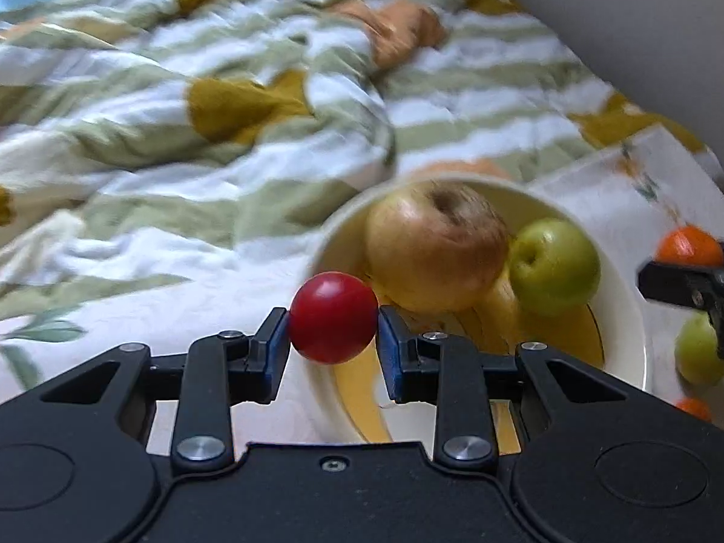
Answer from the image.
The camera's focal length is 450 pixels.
Q1. To make the orange at pixel (x=688, y=245) bump the tomato at pixel (x=335, y=310) by a sideways shove, should the shove go leftward or rightward, as the camera sees it?
A1. Leftward.

Q2. Scanning the image from right to left, is the orange at pixel (x=688, y=245) passed before the tomato at pixel (x=335, y=310)?
A2. Yes.

Q3. Suppose the picture is shown in a mirror. Does the cream oval bowl at pixel (x=617, y=305) then appear on the left?
A3. Yes.

